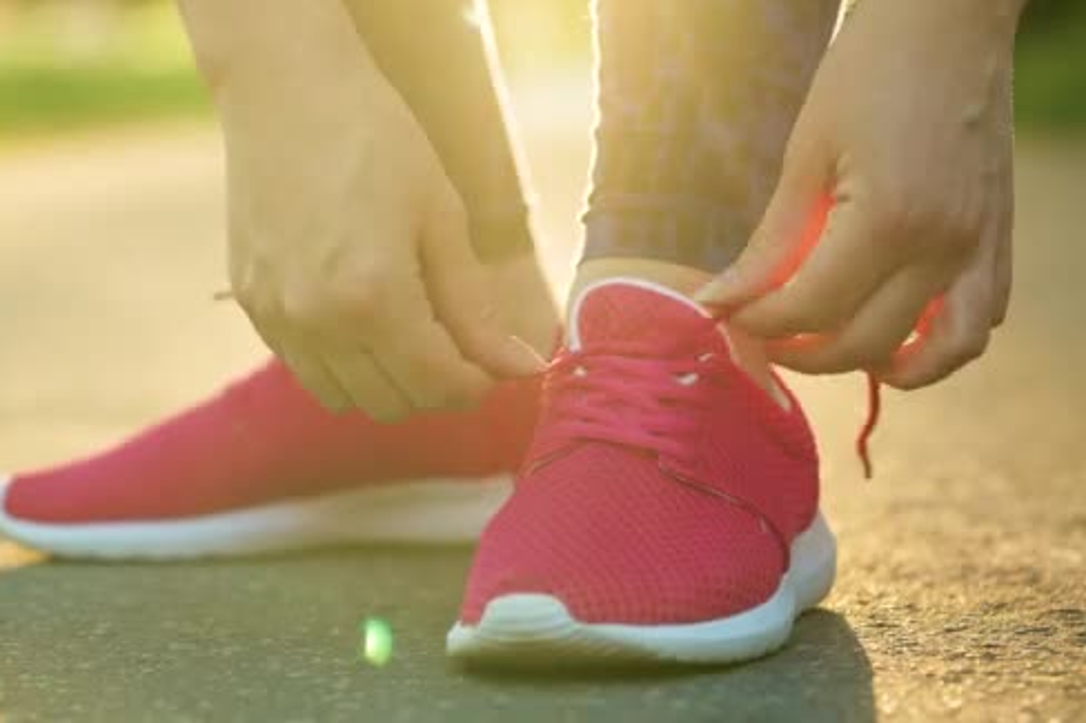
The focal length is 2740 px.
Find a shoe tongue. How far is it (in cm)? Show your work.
Position in the image: (639, 319)
Edge pixels: (573, 310), (722, 330)
Apparent size = sqrt((722 - 573)^2 + (330 - 310)^2) = 150 px
Physical size ≈ 4.8 cm
Distance from the camera = focal length * physical size / apparent size = 2740 * 4.8 / 150 = 87.7 cm
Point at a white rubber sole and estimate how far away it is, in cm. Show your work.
Position in the image: (272, 521)
Edge pixels: (1, 535), (504, 499)
Apparent size = sqrt((504 - 1)^2 + (535 - 499)^2) = 504 px
Physical size ≈ 19.2 cm
Distance from the camera = focal length * physical size / apparent size = 2740 * 19.2 / 504 = 104.4 cm
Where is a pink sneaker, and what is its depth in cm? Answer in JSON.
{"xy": [274, 477], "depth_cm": 104.3}
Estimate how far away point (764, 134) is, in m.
0.898
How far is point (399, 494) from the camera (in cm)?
105.2
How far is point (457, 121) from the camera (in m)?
0.978
